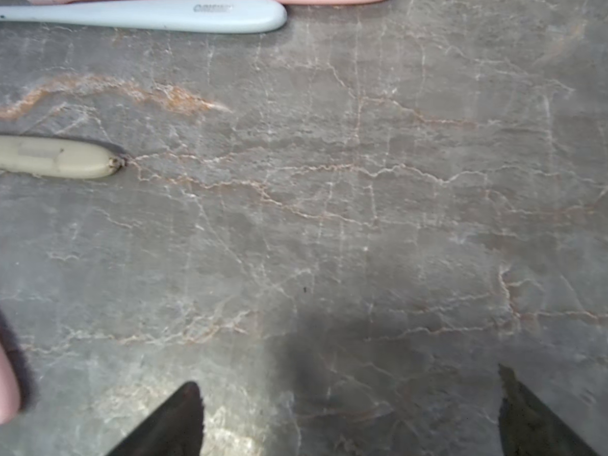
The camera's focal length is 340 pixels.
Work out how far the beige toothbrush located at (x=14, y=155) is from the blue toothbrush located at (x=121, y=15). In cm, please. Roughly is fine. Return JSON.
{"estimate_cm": 7}
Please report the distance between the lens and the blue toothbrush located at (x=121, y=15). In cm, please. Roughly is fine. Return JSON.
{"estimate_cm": 17}
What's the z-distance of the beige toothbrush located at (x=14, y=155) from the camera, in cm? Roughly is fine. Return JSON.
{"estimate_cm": 16}
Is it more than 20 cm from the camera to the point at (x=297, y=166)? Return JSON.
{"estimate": false}
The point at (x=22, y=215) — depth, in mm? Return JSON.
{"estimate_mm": 168}
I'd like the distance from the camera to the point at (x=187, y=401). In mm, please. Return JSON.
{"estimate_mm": 94}
